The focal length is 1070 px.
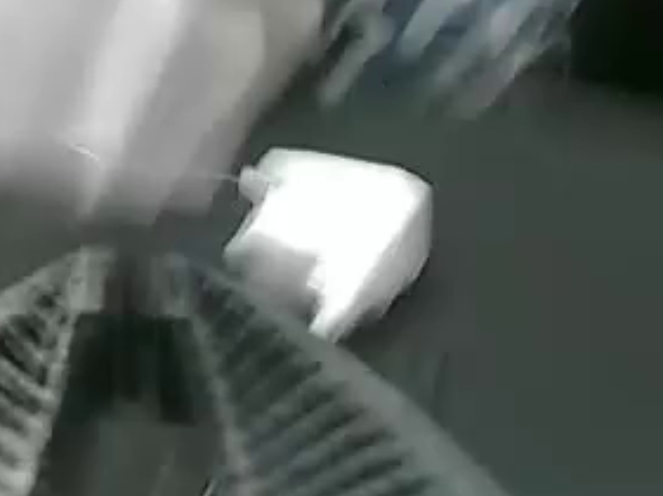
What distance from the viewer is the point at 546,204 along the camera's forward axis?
36.5 centimetres

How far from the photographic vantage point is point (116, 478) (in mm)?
271

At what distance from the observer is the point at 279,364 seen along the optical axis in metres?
0.111

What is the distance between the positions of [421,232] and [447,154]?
6.0 cm

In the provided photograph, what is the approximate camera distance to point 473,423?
0.961 feet

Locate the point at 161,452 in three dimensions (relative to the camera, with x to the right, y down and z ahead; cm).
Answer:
(-4.3, 5.2, 27.8)

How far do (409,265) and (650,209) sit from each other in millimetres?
88

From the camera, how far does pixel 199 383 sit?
11.2 centimetres

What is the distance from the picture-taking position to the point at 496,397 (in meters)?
0.300

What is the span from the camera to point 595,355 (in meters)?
0.315

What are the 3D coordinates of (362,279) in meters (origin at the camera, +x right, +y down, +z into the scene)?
(0.008, 0.009, 0.307)

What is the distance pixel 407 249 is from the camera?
0.327 metres

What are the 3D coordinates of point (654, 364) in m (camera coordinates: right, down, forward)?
(0.087, 0.031, 0.313)

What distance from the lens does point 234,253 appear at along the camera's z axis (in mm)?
333
